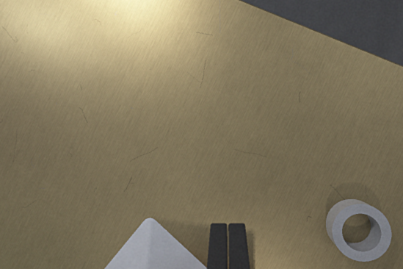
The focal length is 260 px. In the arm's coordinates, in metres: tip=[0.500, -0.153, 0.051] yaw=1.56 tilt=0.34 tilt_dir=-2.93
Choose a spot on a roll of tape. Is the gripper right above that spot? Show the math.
Roll of tape: pixel (371, 243)
Going straight down, the gripper lands at: (236, 190)
Error right in the picture ~ 0.117 m
Error up in the picture ~ -0.042 m
Picture right, in the arm's axes = (cos(yaw), sin(yaw)) = (cos(1.56), sin(1.56)) = (0.011, 1.000)
Picture up, in the arm's axes = (-sin(yaw), cos(yaw)) = (-1.000, 0.011)
Move = error right * picture right + error up * picture up = 0.117 * (0.011, 1.000) + (-0.042) * (-1.000, 0.011) = (0.043, 0.117) m
Goal = tip + move = (0.500, -0.153) + (0.043, 0.117) = (0.543, -0.036) m
Distance to move = sqrt(0.043**2 + 0.117**2) = 0.125 m
Lined up (within 0.02 m)? 0.125 >= 0.02, so no
